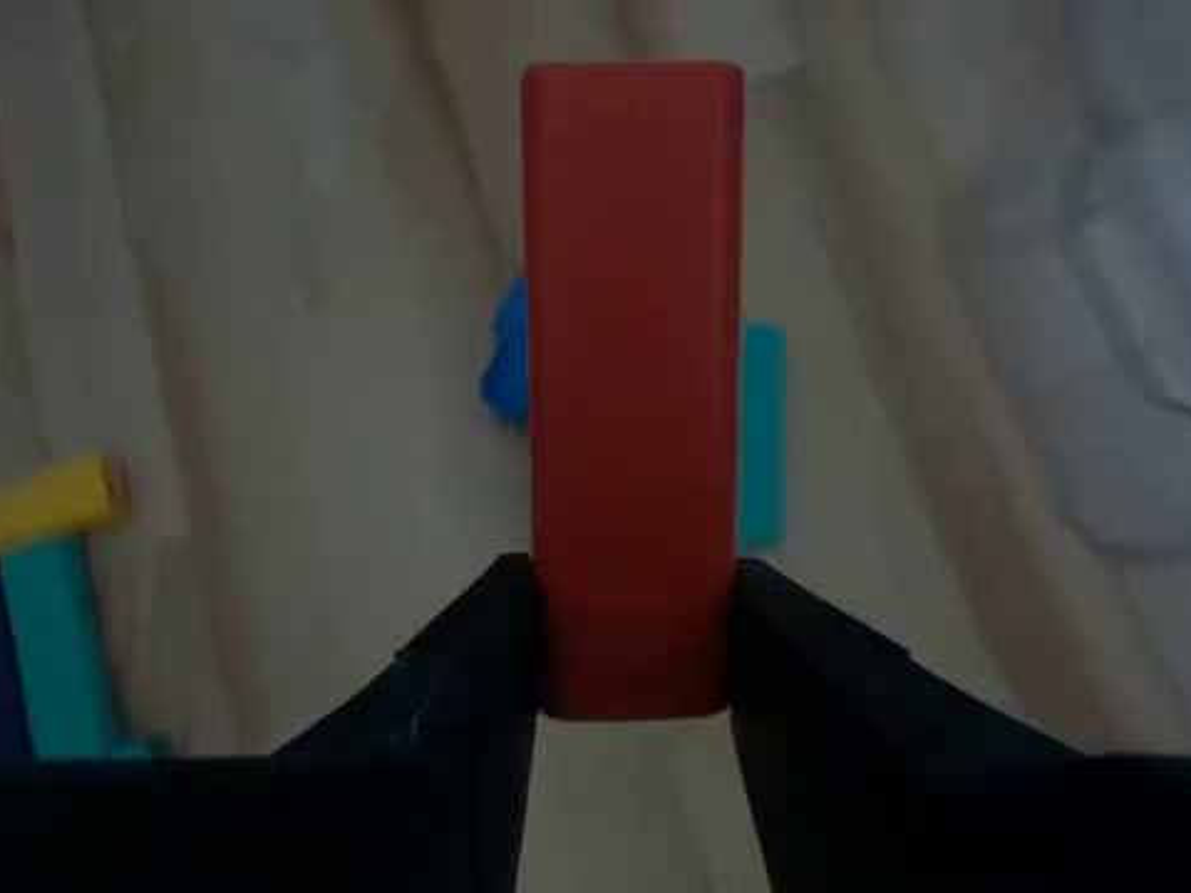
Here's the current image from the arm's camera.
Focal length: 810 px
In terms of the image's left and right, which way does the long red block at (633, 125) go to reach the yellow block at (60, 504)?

left

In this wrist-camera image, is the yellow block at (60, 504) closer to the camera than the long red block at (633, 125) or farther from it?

farther

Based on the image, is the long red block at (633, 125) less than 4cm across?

yes

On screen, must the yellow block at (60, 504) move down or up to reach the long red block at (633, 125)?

up

